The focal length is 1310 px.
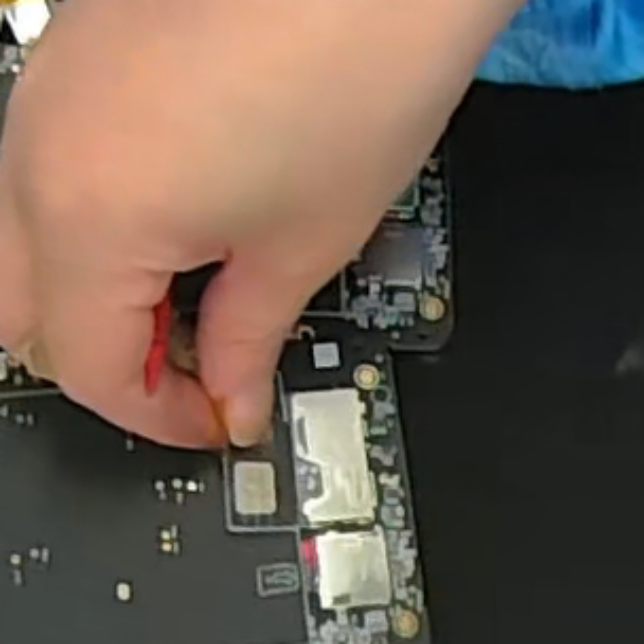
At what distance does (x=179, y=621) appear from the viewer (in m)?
0.27

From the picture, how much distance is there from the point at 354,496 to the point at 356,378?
0.03 metres

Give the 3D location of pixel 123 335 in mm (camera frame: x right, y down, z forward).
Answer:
(-35, 2, 228)

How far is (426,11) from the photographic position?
22.0cm

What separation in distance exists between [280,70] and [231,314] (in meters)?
0.06

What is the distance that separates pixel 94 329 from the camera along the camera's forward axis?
0.741ft

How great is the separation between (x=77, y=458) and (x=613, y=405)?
0.12 meters

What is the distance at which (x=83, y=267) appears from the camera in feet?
0.71

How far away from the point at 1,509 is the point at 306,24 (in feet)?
0.40

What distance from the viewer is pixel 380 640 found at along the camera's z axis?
270 mm

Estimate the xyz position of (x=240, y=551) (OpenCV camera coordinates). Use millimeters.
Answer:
(-17, 48, 273)

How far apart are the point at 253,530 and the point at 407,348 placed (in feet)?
0.18

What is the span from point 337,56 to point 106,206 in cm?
4.5

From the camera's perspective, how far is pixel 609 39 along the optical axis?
26.5cm

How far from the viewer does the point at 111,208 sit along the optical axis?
211 millimetres

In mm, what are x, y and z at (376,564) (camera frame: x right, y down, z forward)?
(11, 51, 275)

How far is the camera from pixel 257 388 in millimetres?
269

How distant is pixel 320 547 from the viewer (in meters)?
0.27
